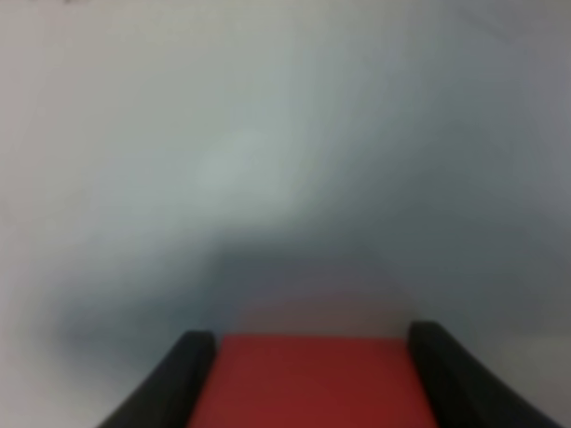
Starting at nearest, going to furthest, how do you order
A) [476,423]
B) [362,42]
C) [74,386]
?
[476,423]
[362,42]
[74,386]

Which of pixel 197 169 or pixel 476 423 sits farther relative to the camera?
pixel 197 169

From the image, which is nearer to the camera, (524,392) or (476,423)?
(476,423)

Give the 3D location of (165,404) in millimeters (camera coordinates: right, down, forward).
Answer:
(-19, 30, 89)

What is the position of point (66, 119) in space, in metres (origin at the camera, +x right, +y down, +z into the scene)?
(-0.046, -0.020, 0.121)

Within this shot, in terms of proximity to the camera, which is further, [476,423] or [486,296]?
[486,296]

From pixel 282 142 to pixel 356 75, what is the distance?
2.0 cm

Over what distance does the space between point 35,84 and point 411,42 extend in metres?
0.08

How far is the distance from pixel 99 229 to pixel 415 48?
2.99 inches

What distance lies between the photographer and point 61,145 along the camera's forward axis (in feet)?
0.40

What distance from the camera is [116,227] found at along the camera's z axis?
125 mm

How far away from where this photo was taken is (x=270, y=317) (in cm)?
12.6

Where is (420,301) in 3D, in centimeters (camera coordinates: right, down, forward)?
(2.9, 1.9, 12.1)

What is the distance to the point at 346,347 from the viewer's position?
0.400ft

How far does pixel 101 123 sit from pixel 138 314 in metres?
0.04

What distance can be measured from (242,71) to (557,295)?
0.08 m

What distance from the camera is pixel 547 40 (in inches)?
4.14

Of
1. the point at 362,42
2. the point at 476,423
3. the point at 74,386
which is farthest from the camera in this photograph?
the point at 74,386

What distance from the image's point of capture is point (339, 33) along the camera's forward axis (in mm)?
108

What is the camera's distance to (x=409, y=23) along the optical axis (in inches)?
4.20

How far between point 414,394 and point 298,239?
38 mm

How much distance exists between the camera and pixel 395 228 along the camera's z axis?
0.385ft

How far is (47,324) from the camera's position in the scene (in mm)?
131
